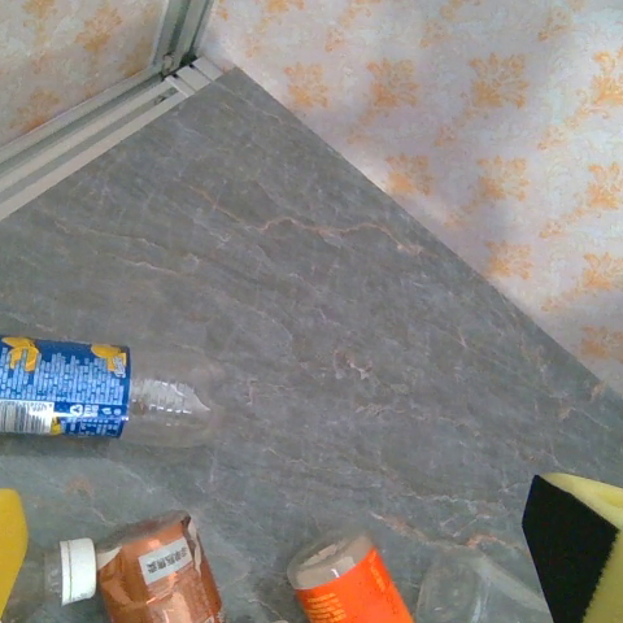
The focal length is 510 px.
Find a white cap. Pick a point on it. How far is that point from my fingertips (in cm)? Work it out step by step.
Where the fingertips would meet: at (272, 501), depth ≈ 9.4 cm
White cap: at (78, 552), depth ≈ 26.4 cm
Ahead = object depth - fingertip depth = 26.4 - 9.4 = 17.0 cm
Right of the fingertips ≈ -9.9 cm
Down from the fingertips ≈ 9.0 cm
Distance = √(ahead² + right² + down²) = √(17.0² + (-9.9)² + 9.0²) = 21.6 cm
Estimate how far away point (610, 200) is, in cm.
46.1
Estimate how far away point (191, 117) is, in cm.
50.0
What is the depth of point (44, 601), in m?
0.254
